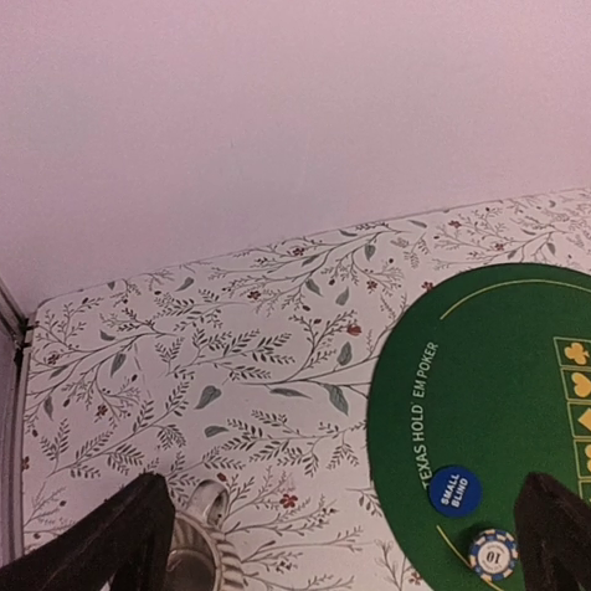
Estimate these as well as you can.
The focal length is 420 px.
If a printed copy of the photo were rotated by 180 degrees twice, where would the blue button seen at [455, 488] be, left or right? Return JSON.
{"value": "right"}
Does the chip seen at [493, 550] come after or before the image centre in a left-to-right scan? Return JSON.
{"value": "after"}
